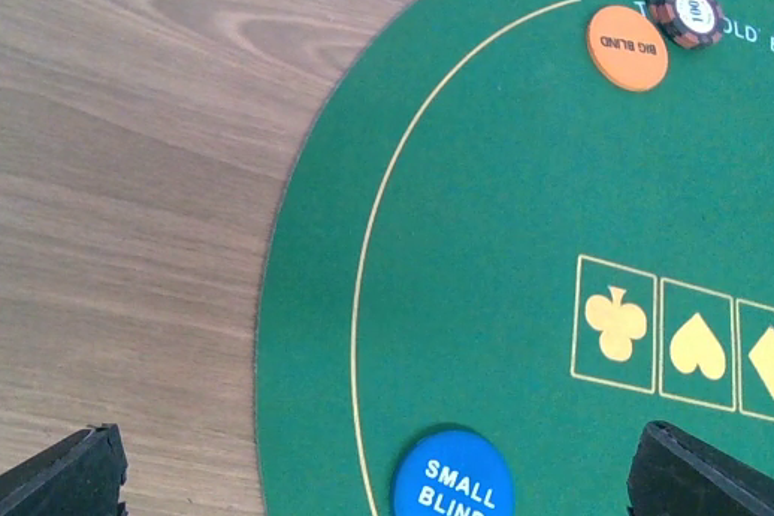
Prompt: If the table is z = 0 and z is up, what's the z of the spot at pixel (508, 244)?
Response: 0.0 inches.

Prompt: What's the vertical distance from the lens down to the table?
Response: 8.7 inches.

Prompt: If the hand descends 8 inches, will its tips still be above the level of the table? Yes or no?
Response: No.

